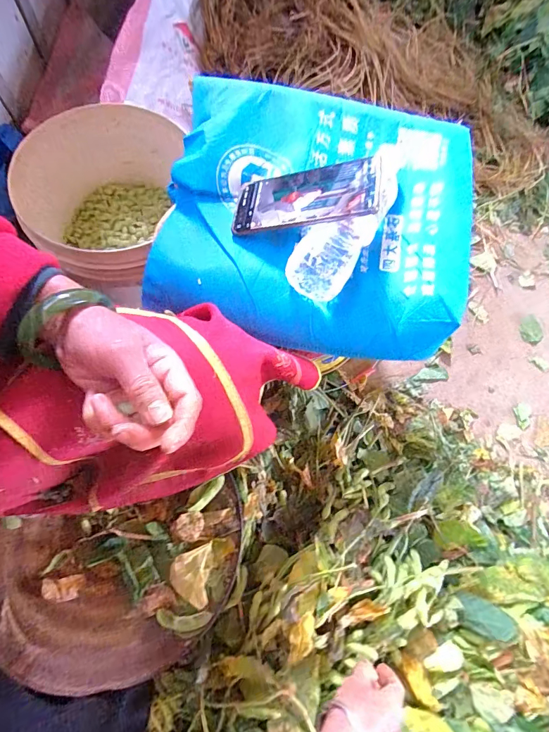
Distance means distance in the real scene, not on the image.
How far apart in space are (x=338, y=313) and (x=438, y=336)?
0.362 ft

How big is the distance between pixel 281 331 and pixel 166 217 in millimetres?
192

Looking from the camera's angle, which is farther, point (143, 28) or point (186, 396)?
point (143, 28)

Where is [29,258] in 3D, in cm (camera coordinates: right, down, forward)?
(-17.3, -7.6, 27.8)

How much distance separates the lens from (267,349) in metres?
0.367

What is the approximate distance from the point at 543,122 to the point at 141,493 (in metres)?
1.236

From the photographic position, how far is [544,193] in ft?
3.089

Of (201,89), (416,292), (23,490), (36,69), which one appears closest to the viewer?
(23,490)

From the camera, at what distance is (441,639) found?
1.670 feet

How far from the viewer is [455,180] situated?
18.45 inches

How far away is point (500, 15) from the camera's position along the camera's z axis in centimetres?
105.2

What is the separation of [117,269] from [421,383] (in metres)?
0.606

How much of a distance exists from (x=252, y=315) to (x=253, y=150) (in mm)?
202

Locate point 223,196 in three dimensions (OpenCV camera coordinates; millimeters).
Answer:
(-60, -199, 460)

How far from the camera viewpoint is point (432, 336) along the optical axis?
42.4 cm

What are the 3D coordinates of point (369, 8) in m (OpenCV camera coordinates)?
(0.254, -0.960, 1.056)

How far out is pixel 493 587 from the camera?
1.789 ft

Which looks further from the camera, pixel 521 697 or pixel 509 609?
pixel 509 609

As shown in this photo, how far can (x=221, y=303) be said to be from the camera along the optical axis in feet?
1.453

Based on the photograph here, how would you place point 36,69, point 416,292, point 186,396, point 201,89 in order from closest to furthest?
point 186,396 → point 416,292 → point 201,89 → point 36,69

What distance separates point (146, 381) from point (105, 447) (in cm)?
11.8

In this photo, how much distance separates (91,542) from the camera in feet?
1.329

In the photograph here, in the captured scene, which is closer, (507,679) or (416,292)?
(416,292)
